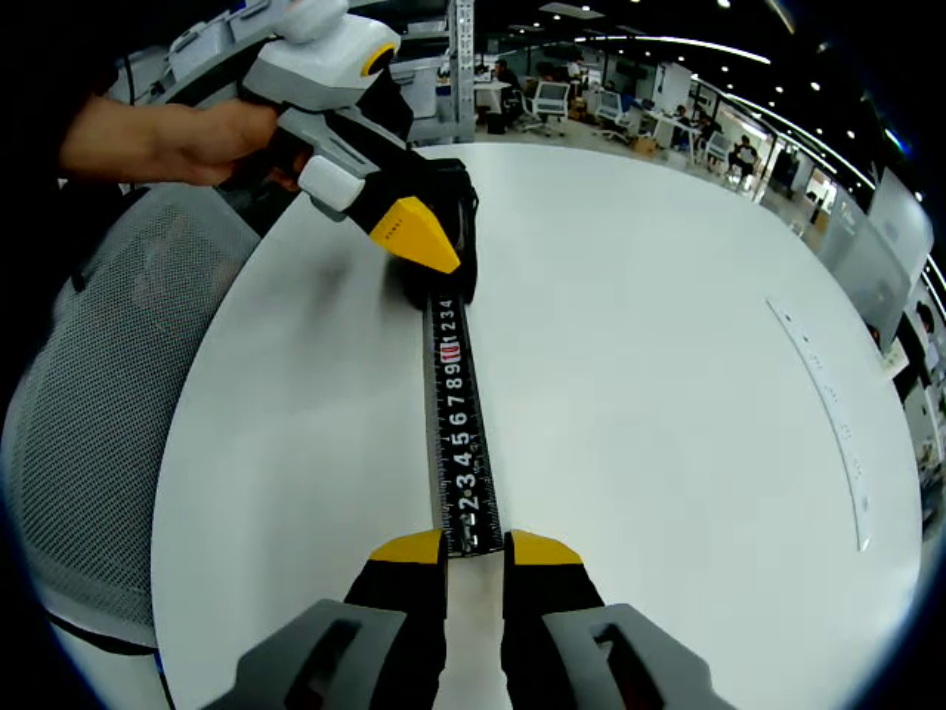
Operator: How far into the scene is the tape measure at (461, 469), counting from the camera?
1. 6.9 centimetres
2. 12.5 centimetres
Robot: 2. 12.5 centimetres
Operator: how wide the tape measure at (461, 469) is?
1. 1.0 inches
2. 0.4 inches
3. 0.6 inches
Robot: 1. 1.0 inches
